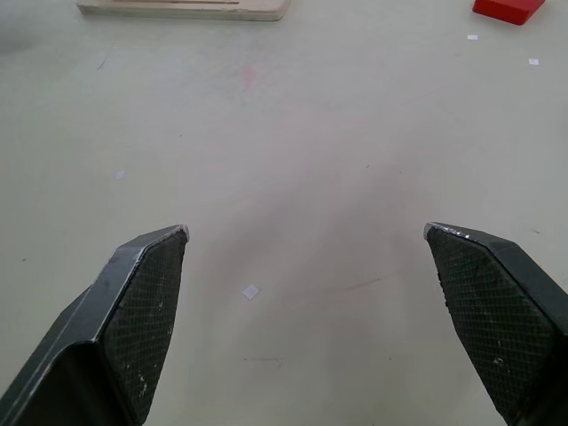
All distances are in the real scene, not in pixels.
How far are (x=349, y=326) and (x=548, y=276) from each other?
0.065 m

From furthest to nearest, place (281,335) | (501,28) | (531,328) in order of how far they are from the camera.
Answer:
1. (501,28)
2. (281,335)
3. (531,328)

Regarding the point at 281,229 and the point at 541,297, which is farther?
the point at 281,229

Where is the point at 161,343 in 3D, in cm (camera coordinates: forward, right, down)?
(7.8, -2.6, 2.9)

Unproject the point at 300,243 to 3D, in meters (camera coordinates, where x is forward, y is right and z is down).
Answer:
(0.142, 0.008, 0.013)

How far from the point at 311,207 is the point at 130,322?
0.098 metres

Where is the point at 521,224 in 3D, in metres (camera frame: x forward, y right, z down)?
(0.130, 0.091, 0.005)

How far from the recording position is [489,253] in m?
0.073

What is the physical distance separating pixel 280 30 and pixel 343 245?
0.518 feet

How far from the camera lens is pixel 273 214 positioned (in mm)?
150

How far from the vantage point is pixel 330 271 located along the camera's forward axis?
133 mm

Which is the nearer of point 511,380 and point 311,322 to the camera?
point 511,380

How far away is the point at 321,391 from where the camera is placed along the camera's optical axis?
0.349 ft

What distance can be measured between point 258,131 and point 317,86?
4.5 centimetres

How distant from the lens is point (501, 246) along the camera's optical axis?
2.91 inches

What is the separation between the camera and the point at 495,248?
7.3cm

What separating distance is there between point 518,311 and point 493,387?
1.9 cm

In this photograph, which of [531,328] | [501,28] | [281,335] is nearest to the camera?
[531,328]

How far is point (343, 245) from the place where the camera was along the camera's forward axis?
0.138 m

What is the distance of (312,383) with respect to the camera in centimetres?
10.9

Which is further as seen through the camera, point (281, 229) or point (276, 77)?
point (276, 77)

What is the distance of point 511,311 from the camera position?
0.065m
